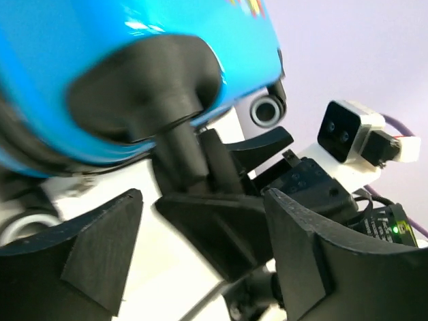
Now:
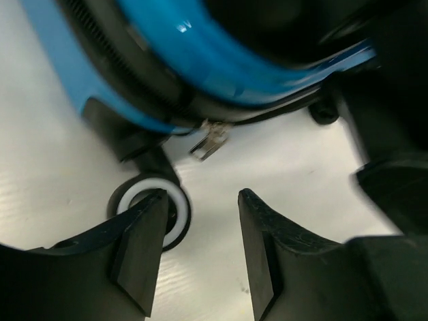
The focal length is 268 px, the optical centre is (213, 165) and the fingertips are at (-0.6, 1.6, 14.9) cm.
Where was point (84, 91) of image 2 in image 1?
out of view
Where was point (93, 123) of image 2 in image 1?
out of view
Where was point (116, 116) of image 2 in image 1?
[0, 167]
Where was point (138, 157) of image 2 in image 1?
[22, 196]
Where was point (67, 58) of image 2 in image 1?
out of view
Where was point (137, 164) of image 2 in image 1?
[21, 202]
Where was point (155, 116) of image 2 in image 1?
[34, 168]
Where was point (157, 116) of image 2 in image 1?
[35, 167]
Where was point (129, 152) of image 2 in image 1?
[13, 193]
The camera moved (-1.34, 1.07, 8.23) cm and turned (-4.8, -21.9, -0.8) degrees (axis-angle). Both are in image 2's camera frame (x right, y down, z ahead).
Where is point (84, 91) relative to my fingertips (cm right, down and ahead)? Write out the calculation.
Same point in image 1: out of view, so can't triangulate
Depth by eye ~ 17.2 cm
Right of the camera = (x - centre x) * depth / focal length = (84 - 213) * 17.2 / 268 = -8.3 cm
Down from the camera = (y - centre y) * depth / focal length = (91 - 165) * 17.2 / 268 = -4.7 cm
Offset = (right, down, depth) - fingertips = (-8.3, -4.7, 17.2) - (-0.6, 1.6, 14.9) = (-7.7, -6.3, 2.3) cm
Is that point where the fingertips would close? no
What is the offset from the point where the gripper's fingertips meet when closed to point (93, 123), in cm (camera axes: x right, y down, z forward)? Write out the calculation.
Same point in image 1: out of view, so can't triangulate
Depth by eye ~ 18.2 cm
Right of the camera = (x - centre x) * depth / focal length = (93 - 213) * 18.2 / 268 = -8.1 cm
Down from the camera = (y - centre y) * depth / focal length = (123 - 165) * 18.2 / 268 = -2.9 cm
Offset = (right, down, depth) - fingertips = (-8.1, -2.9, 18.2) - (-0.6, 1.6, 14.9) = (-7.5, -4.5, 3.3) cm
Is that point where the fingertips would close? no
